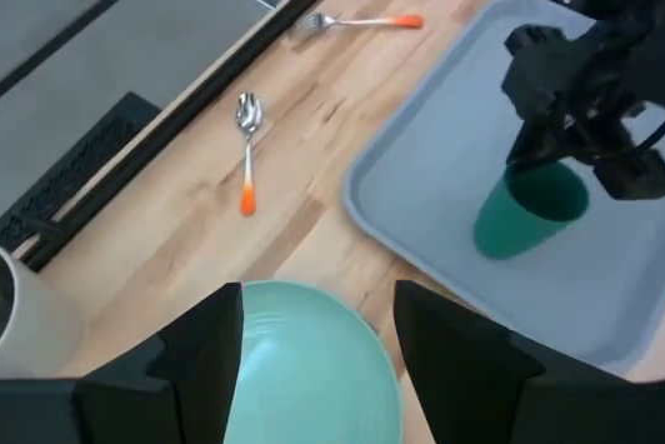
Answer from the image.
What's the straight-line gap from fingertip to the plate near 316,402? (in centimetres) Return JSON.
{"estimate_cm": 34.3}
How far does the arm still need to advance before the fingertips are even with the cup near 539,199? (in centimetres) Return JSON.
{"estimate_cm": 29.4}
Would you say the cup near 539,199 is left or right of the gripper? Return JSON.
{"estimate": "right"}
